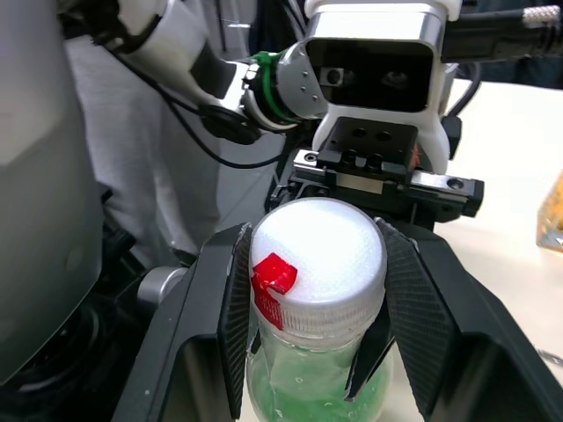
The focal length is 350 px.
(1) Can you tell how much farther the camera is from the spot at pixel [139, 196] than from the spot at pixel [411, 268]?
Solution: ~0.689 meters
(2) Need depth of the spot at pixel [149, 20] from the camera.
Solution: ~0.250 meters
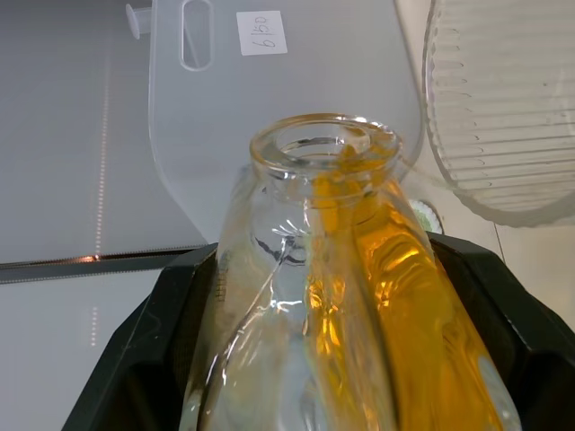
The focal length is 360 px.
(3) Need depth of the spot at pixel [110, 348] from the camera.
Solution: ~0.060 meters
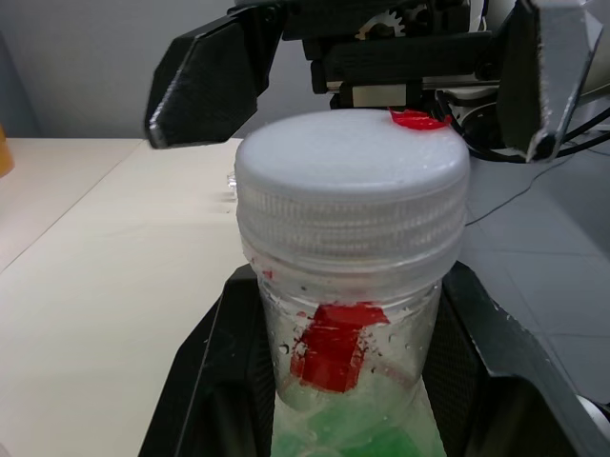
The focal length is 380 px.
(4) Need depth of the spot at pixel [391, 143] from the camera.
Solution: ~0.060 meters
